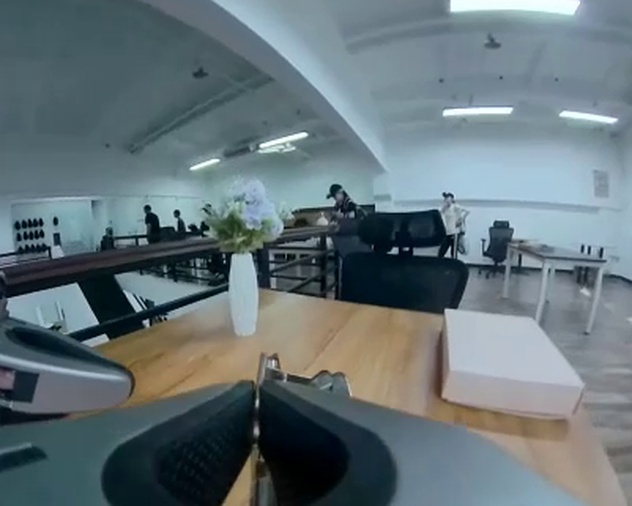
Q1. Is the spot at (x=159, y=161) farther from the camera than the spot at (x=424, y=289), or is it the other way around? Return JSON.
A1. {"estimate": "spot at (x=159, y=161)"}

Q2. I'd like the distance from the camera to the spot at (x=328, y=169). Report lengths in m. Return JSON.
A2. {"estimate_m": 5.72}

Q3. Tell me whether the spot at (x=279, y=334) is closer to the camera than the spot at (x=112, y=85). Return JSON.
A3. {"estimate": true}

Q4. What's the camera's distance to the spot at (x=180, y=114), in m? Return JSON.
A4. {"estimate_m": 3.91}

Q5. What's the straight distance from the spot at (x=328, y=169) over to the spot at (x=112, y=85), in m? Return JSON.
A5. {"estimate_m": 4.73}

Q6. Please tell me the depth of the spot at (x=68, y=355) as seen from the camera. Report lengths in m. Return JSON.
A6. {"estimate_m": 0.09}

